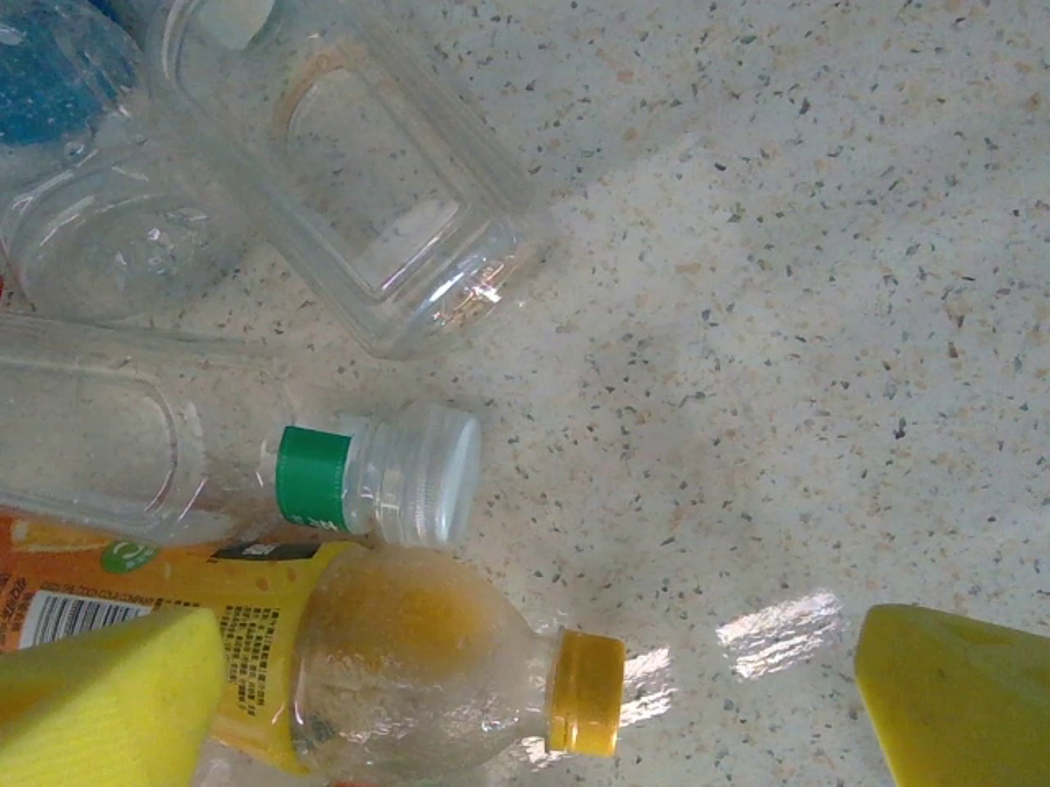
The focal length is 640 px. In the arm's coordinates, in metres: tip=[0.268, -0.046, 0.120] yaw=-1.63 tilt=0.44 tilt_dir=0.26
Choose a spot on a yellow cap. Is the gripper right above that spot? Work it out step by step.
Yellow cap: pixel (588, 673)
Where the gripper would land: (588, 495)
Offset right in the picture ≈ 0.002 m
Offset up in the picture ≈ -0.040 m
Picture right, in the arm's axes = (cos(yaw), sin(yaw)) = (cos(-1.63), sin(-1.63)) = (-0.059, -0.998)
Picture up, in the arm's axes = (-sin(yaw), cos(yaw)) = (0.998, -0.059)
Move = offset right · picture right + offset up · picture up = 0.002 · (-0.059, -0.998) + (-0.040) · (0.998, -0.059) = (-0.040, 0.000) m
Goal = tip + move = (0.268, -0.046) + (-0.040, 0.000) = (0.228, -0.046) m
Distance to move = √((-0.040)² + 0.000²) = 0.040 m
Lined up (within 0.02 m)? 0.040 ≥ 0.02, so no
